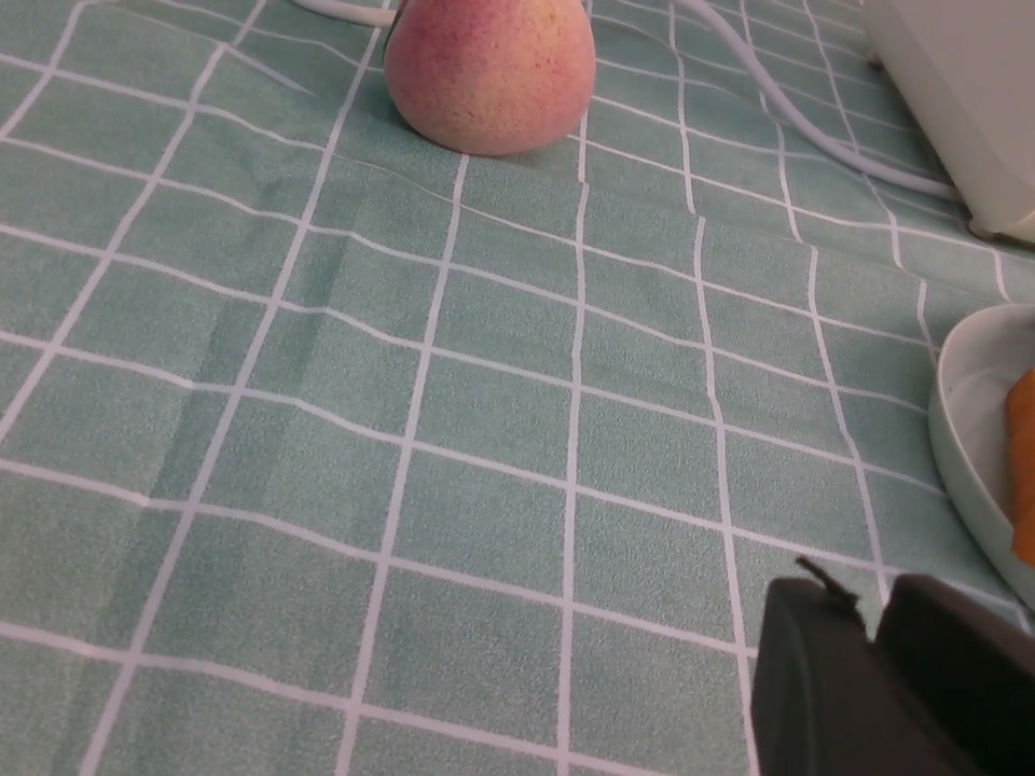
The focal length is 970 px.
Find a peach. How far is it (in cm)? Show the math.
Position in the image: (490, 70)
Opposite edges: (386, 78), (594, 78)
Size in the image = 594 − 386 = 208 px
True size ≈ 7.5 cm
Distance = focal length × true size ÷ size in the image = 970 × 7.5 ÷ 208 = 35.0 cm
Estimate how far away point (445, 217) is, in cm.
33.5
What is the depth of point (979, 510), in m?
0.30
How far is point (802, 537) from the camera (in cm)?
28.8
